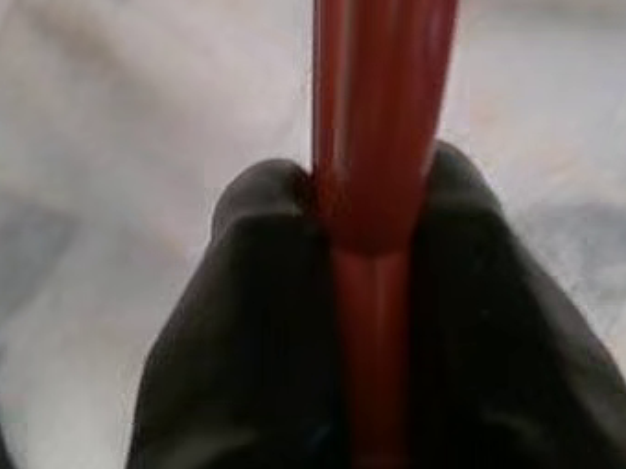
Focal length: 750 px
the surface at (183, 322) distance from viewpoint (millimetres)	64
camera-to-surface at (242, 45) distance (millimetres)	646
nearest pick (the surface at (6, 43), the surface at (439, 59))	surface at (439, 59)
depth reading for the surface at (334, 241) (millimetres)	69
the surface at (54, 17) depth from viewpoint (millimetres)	639
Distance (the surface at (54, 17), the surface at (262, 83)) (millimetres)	198
